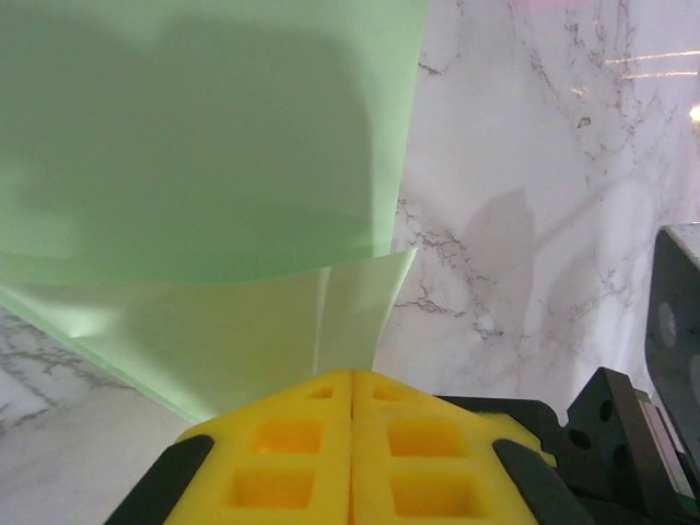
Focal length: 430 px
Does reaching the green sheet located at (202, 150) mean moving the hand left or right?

Left.

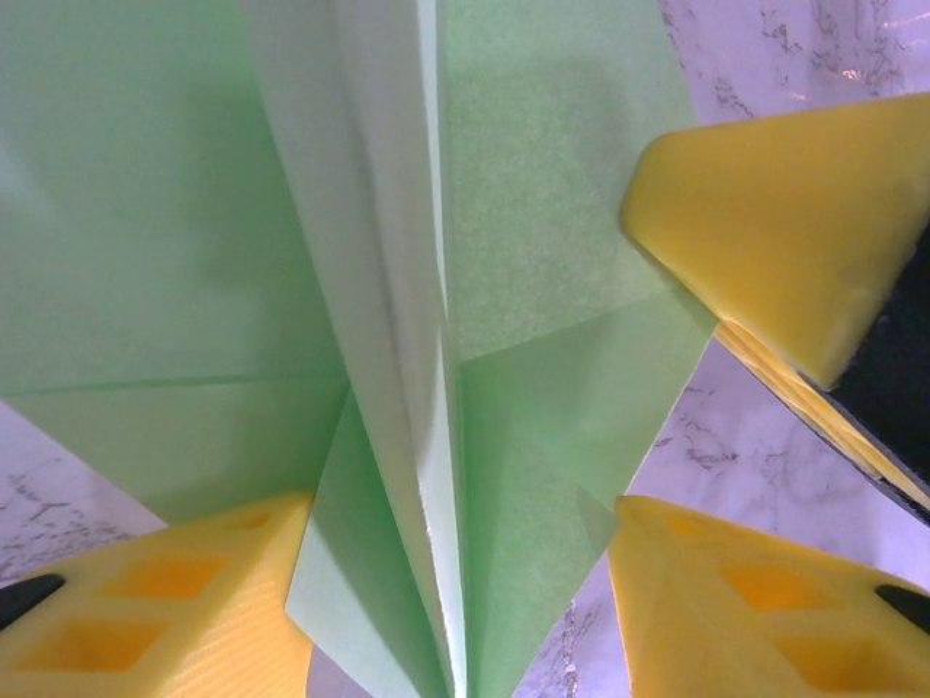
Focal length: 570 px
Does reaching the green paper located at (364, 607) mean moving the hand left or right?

Left.

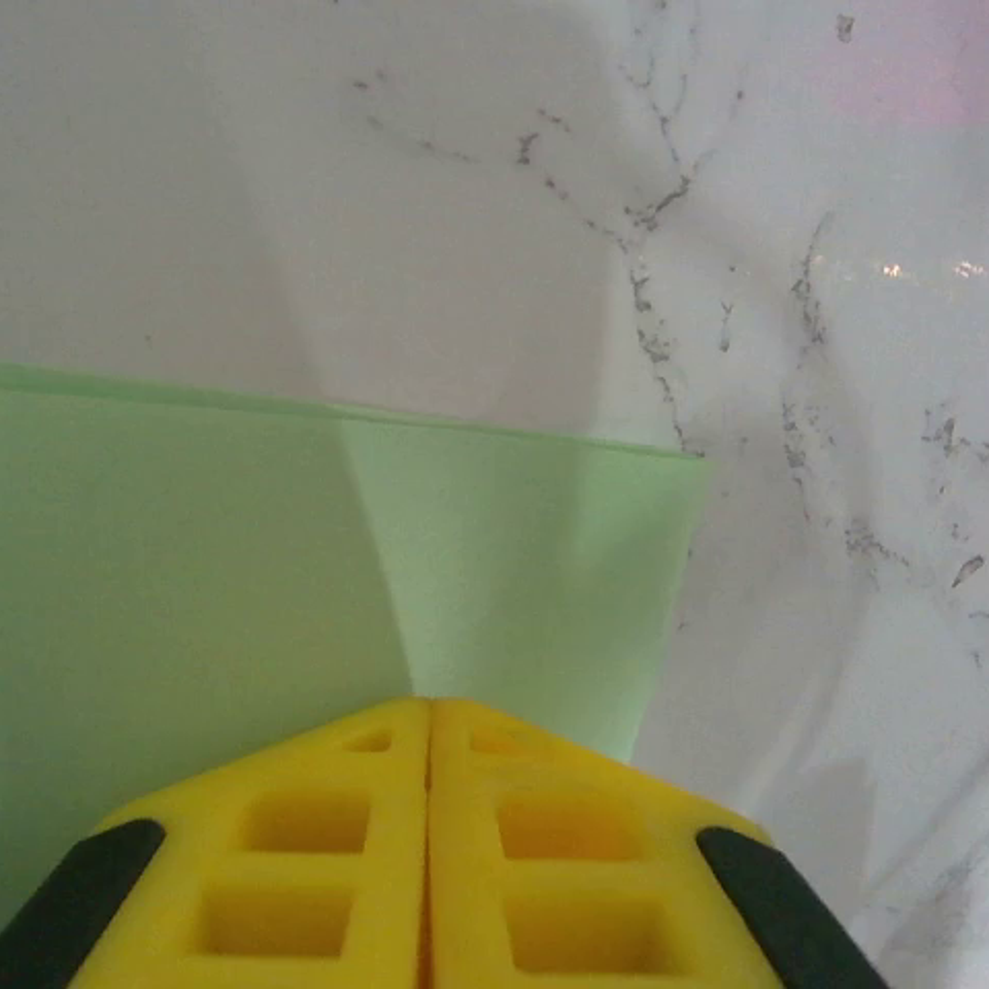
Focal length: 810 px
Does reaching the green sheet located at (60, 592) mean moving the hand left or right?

Left.

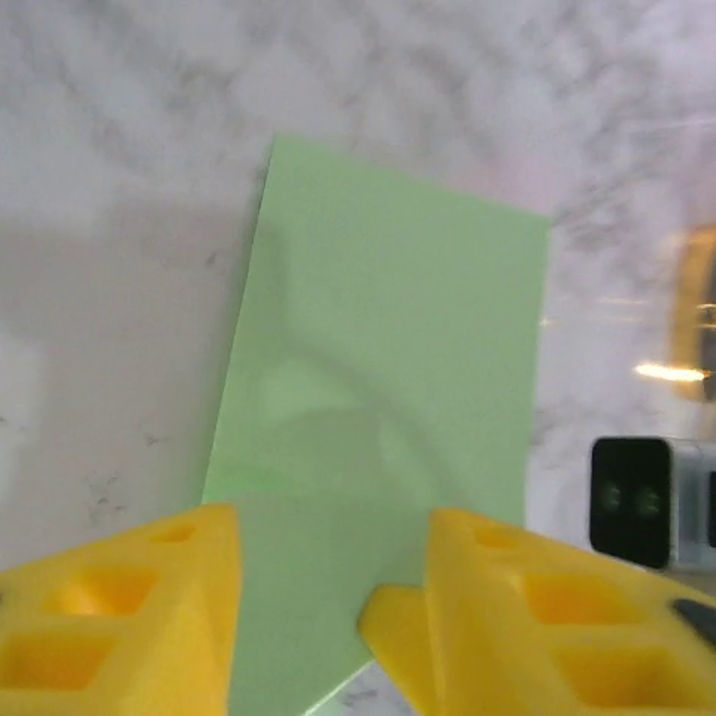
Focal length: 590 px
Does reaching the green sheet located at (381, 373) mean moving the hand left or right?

Right.

